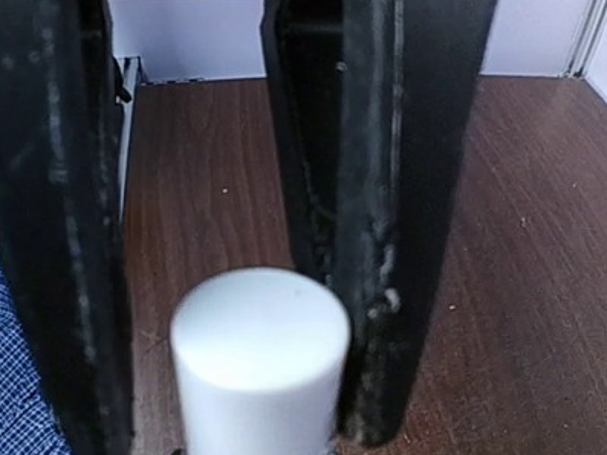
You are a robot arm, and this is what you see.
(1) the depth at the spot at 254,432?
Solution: 39 millimeters.
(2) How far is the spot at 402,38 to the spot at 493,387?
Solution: 417 millimeters.
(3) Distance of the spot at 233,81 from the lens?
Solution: 644 millimeters.
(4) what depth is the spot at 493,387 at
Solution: 399 millimeters.
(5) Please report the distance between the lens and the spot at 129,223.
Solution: 477 millimeters.
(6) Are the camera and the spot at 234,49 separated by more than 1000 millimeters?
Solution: No.
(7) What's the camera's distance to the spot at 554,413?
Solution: 385 millimeters.
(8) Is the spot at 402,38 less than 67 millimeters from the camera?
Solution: Yes.
